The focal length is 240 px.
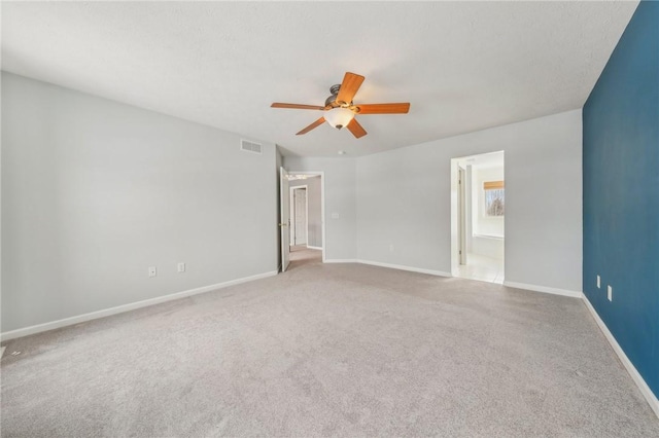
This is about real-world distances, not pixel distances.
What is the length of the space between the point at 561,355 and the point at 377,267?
10.6 feet

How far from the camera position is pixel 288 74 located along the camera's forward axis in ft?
7.15

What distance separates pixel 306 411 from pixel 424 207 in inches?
155

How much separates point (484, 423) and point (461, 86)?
277 cm

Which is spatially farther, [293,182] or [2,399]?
[293,182]

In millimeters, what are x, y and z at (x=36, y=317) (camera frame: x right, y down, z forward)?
(-2806, 942, 2264)

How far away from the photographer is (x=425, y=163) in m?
4.45

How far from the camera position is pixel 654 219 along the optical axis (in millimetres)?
1368

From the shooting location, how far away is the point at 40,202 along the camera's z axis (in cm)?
228

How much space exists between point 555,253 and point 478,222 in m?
4.07

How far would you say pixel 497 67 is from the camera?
2.11 meters

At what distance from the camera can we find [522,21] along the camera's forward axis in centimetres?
160

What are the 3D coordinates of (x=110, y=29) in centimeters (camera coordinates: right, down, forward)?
(-152, -132, 164)

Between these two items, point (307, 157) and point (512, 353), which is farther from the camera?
point (307, 157)

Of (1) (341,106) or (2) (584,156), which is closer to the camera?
(1) (341,106)

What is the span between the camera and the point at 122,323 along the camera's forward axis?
246 cm

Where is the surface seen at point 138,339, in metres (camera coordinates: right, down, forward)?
(-1.73, 1.09, 2.13)

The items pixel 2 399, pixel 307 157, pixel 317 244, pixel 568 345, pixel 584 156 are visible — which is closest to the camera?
pixel 2 399

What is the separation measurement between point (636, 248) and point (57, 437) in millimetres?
3575

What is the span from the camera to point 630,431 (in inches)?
46.9

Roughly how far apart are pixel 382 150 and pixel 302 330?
3.91 m

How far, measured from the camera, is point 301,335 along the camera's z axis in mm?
2164

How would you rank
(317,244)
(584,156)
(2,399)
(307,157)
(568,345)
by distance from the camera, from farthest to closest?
1. (317,244)
2. (307,157)
3. (584,156)
4. (568,345)
5. (2,399)
